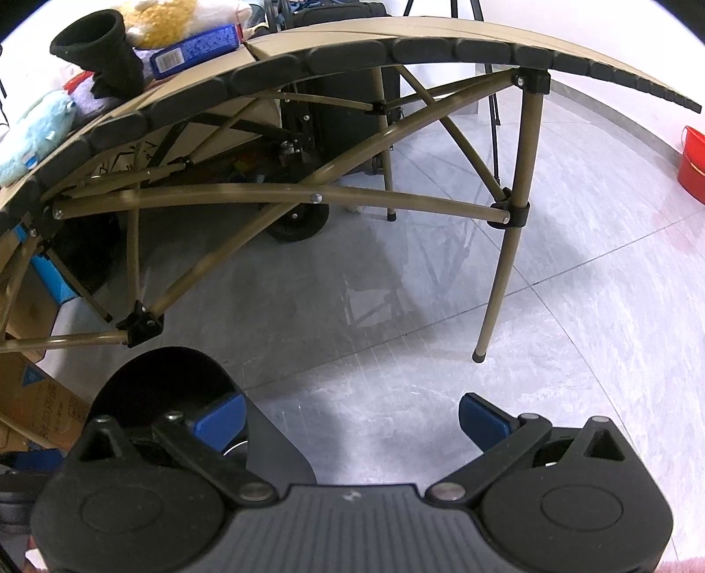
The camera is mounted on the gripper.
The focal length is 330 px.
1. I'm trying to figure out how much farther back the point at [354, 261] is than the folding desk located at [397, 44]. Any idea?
Around 62.8 cm
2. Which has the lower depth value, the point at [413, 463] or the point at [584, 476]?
The point at [584, 476]
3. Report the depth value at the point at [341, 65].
Around 9.4 cm
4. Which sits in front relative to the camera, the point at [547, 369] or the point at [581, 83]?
The point at [547, 369]
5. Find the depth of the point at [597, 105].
Around 130.8 cm
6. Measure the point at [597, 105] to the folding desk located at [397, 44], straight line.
Around 233.1 cm
